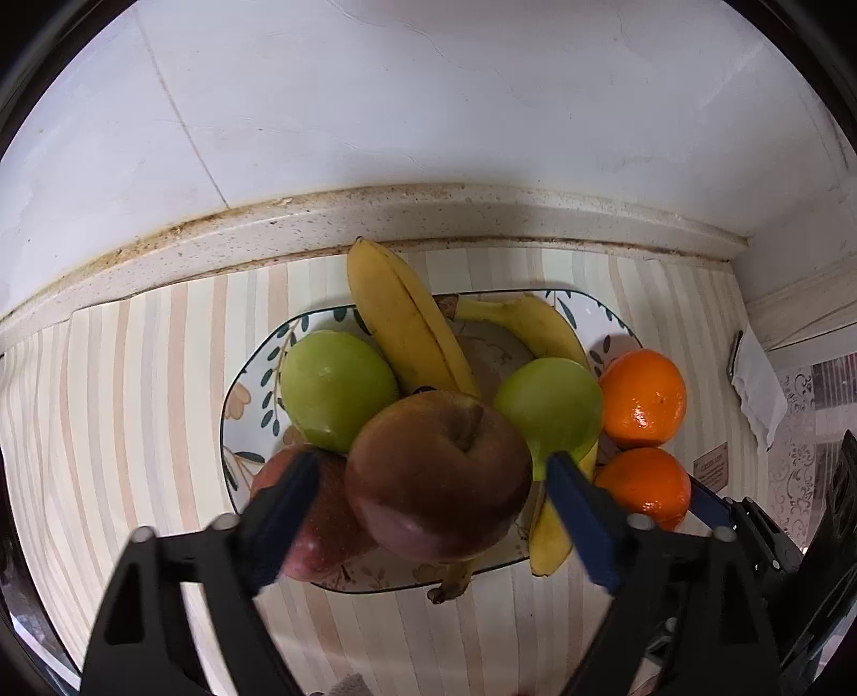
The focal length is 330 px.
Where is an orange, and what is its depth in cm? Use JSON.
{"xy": [647, 479], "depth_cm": 13.3}
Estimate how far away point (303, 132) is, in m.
0.118
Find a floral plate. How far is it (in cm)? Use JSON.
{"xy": [257, 429], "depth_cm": 16.2}
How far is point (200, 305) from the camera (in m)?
0.185
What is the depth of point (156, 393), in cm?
16.8
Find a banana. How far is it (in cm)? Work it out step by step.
Location: (403, 317)
Edge pixels: (377, 341), (437, 306)
Span in the image = √((437 - 377)² + (341 - 306)²) = 69 px
Actual span ≈ 3.2 cm
Depth = focal length · actual span / span in the image = 330 · 3.2 / 69 = 15.3 cm
